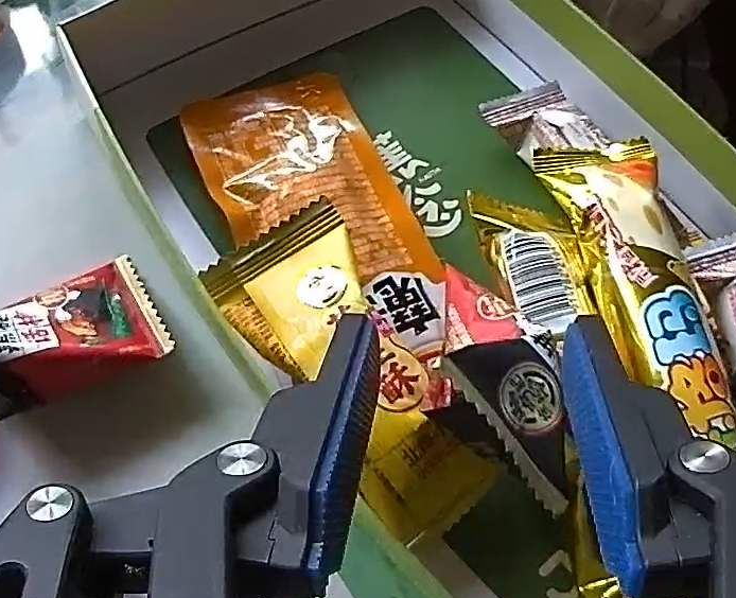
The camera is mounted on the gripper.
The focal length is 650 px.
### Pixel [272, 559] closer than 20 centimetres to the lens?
yes

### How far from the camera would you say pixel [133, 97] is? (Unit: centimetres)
19.8 centimetres

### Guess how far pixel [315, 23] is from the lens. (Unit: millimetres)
221 millimetres

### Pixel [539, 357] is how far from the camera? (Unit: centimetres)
12.5 centimetres

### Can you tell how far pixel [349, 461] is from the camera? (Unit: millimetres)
96 millimetres

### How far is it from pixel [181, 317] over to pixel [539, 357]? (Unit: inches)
3.8 inches

